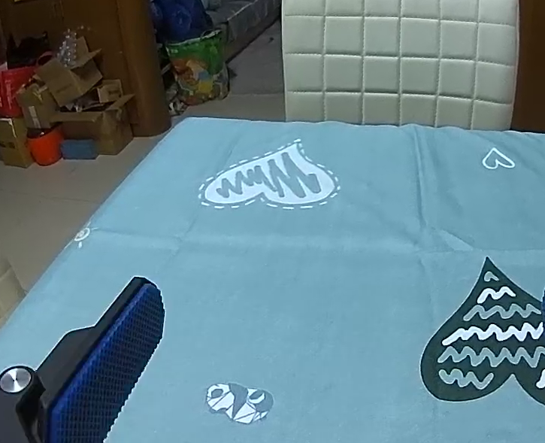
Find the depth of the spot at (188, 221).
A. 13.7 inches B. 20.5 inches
B. 20.5 inches
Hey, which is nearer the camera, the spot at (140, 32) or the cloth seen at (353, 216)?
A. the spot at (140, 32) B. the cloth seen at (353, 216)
B. the cloth seen at (353, 216)
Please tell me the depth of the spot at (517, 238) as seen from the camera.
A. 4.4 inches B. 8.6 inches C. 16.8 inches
C. 16.8 inches
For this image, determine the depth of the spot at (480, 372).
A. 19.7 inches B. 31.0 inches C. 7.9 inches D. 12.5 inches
D. 12.5 inches
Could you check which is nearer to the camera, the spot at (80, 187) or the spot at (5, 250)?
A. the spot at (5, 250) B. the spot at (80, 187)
A. the spot at (5, 250)
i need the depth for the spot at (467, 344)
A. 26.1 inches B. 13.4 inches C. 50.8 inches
B. 13.4 inches
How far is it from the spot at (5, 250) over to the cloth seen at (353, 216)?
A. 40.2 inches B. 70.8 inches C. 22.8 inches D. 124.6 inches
B. 70.8 inches
